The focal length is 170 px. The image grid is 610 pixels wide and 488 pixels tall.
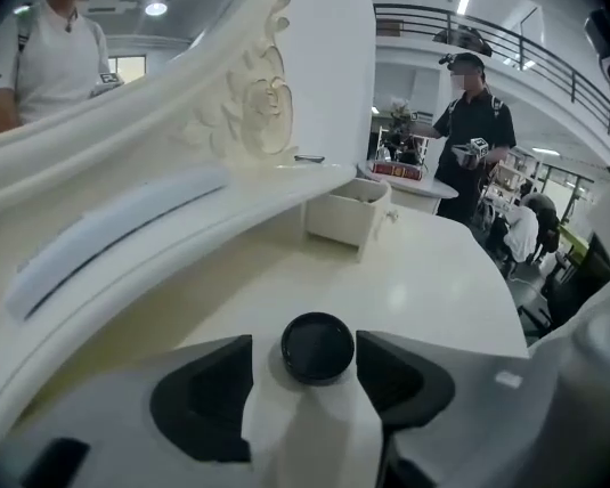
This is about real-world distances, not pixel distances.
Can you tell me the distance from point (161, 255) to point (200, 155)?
6.05 inches

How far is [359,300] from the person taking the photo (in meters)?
0.161

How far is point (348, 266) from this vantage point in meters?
0.205

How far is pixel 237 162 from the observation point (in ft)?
0.704

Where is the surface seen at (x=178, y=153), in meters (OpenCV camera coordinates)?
(-0.128, -0.095, 0.142)

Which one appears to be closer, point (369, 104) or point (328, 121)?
point (328, 121)

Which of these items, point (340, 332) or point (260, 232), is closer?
point (340, 332)

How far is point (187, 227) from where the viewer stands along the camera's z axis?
87 mm

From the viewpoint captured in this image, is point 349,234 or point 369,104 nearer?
point 349,234

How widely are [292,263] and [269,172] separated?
0.124 meters

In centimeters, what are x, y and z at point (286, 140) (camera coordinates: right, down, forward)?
(-3.2, -18.9, 28.9)

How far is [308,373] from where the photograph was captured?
3.60 inches

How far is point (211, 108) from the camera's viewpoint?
0.509ft

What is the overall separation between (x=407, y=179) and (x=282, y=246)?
0.894 metres

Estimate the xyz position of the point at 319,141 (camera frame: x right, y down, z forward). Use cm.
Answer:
(4.8, -32.6, 50.8)

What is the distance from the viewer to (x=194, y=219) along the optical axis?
9.6cm

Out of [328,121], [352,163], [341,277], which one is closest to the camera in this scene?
[341,277]

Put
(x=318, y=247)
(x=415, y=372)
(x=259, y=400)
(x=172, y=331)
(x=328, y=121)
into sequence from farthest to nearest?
(x=328, y=121)
(x=318, y=247)
(x=172, y=331)
(x=259, y=400)
(x=415, y=372)

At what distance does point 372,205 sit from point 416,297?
0.111 metres

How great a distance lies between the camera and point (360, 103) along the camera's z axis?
853 mm

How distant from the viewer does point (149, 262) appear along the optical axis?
0.061 meters

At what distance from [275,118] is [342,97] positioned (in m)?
0.572

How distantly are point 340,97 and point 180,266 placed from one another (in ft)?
2.585
